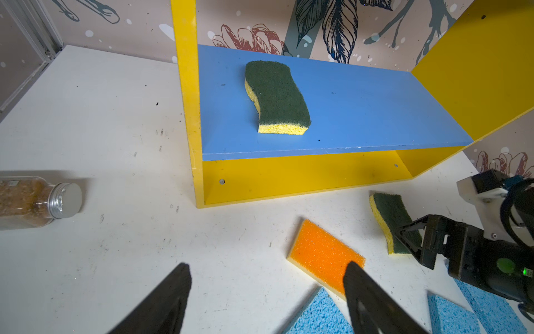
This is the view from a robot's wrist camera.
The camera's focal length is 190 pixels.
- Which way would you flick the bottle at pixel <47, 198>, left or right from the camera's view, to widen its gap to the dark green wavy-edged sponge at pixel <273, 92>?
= left
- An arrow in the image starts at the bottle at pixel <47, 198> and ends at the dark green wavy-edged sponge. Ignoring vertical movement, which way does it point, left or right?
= right
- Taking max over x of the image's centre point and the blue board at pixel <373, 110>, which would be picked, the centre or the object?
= the object
